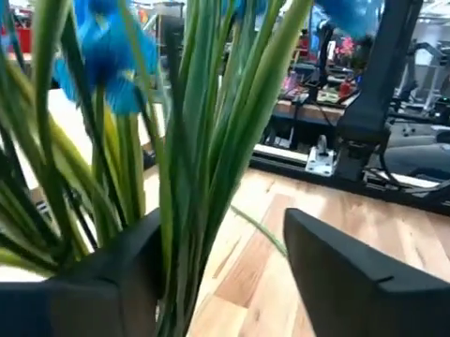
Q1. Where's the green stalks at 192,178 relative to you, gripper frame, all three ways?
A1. left 13 mm / up 24 mm / back 17 mm

